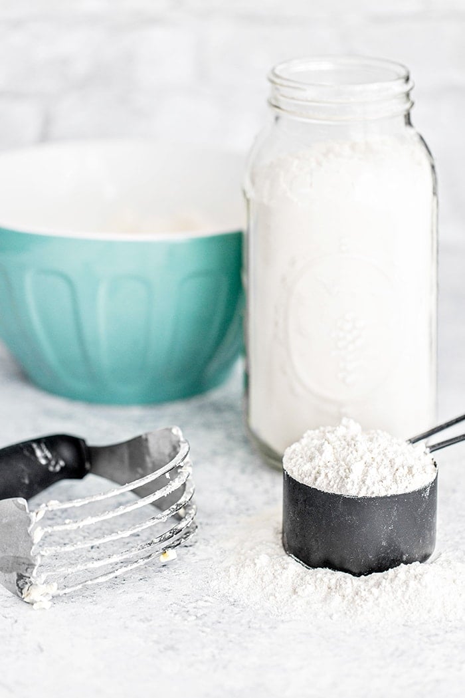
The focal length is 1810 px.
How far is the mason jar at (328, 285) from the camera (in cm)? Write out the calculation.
Endpoints: (280, 64), (277, 463)
Actual size ≈ 23.3 cm
Size in the image = √((280 - 277)² + (463 - 64)²) = 399 px
Depth = focal length · actual size / size in the image = 1810 · 23.3 / 399 = 105.7 cm
